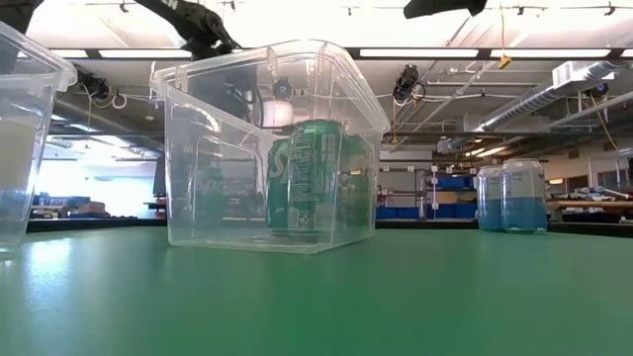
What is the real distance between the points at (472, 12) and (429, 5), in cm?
9.5
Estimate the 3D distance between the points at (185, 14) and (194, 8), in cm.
2.1
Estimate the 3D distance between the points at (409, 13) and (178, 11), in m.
0.429
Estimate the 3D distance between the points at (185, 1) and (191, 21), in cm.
4.1
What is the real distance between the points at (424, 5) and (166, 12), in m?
0.458
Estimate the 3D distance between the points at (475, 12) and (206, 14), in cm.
47.0
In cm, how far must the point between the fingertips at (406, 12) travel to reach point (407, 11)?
0.5
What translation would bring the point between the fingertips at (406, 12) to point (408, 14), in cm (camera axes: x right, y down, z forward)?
0.2, 0.5, -0.5
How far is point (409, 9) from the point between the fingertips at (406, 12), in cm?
0.7
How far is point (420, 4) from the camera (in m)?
0.366
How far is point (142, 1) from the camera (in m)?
0.562
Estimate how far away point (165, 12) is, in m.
0.580
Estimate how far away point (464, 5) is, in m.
0.374
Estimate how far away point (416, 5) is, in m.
0.369
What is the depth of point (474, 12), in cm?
41.0
